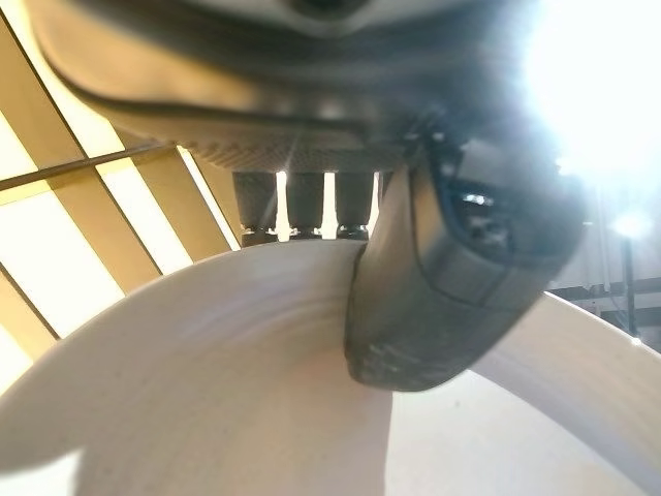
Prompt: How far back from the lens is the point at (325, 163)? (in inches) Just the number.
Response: 3.0

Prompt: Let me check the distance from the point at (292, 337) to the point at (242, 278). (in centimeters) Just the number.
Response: 2.4

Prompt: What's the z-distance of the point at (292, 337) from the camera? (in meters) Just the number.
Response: 0.097

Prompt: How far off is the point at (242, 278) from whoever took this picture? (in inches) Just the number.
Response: 3.5

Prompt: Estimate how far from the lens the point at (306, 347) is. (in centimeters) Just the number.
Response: 9.8

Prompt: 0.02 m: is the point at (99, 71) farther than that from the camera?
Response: yes

